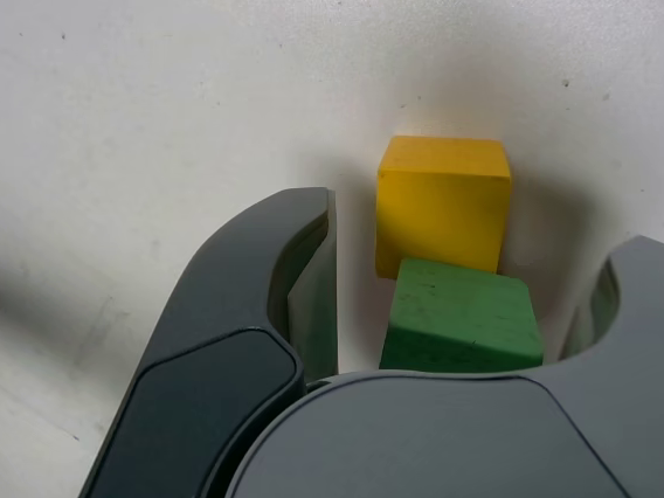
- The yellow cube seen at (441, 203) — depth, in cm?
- 14.0 centimeters
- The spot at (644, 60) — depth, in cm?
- 14.2 centimeters
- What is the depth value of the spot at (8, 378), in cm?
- 32.4 centimeters
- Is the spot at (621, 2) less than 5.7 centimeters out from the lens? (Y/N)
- N
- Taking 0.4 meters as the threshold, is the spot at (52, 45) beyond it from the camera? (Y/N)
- N
